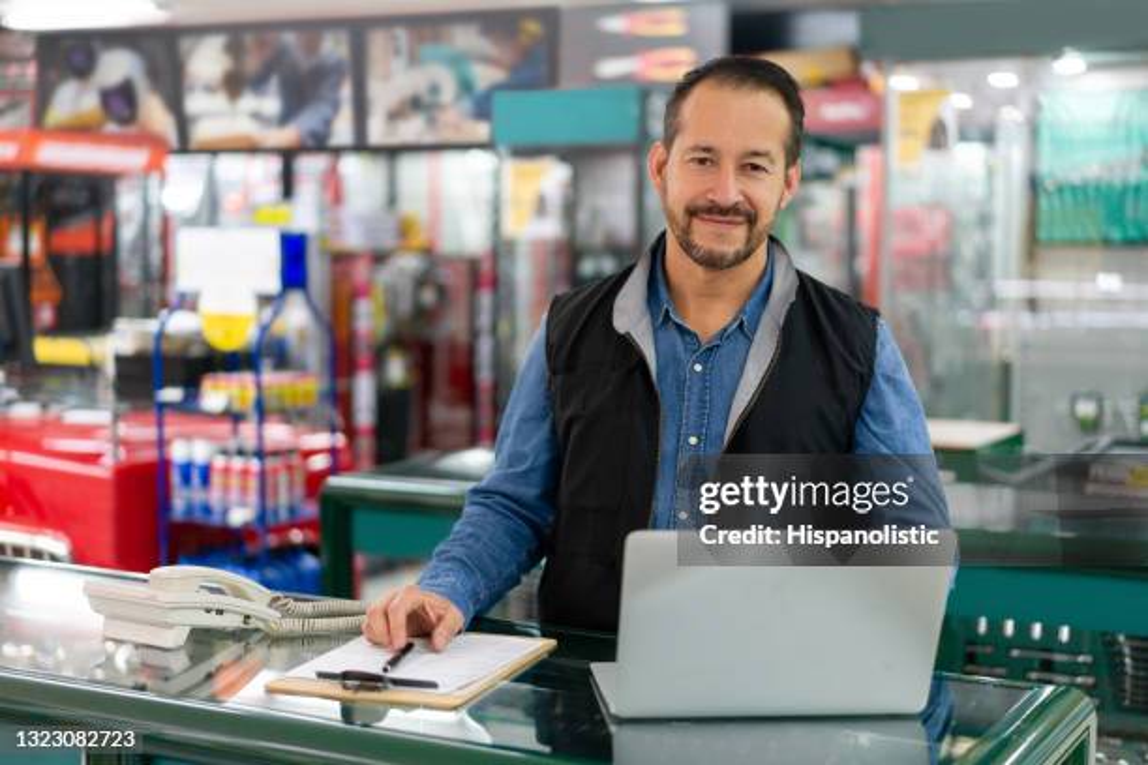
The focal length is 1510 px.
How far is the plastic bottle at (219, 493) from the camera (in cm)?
636.7
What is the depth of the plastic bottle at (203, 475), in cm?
640.6
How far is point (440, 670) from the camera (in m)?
1.997
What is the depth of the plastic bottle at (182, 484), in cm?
643.0
